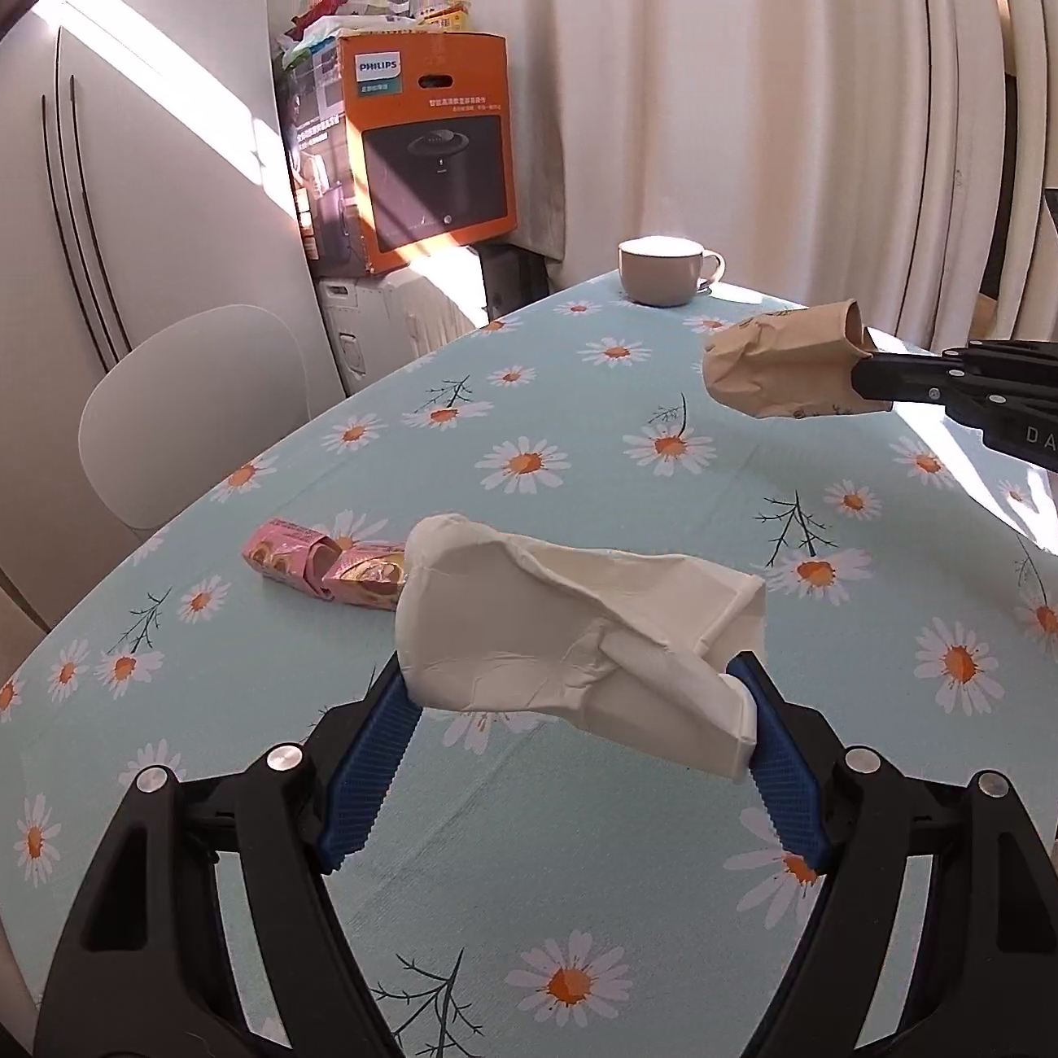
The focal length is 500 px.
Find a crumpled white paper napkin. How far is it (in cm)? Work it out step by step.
Location: (573, 631)
Endpoints: (563, 719), (603, 550)
Size in the image = sqrt((603 - 563)^2 + (719 - 550)^2) = 174 px
True size ≈ 4.0 cm
Distance = focal length * true size / size in the image = 500 * 4.0 / 174 = 11.5 cm
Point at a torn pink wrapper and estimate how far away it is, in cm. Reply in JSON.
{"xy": [328, 562], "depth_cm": 24.4}
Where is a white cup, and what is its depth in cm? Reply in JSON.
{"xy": [667, 269], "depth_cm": 49.7}
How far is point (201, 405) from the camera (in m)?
0.58
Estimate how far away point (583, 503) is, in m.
0.30
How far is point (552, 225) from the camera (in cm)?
109.5
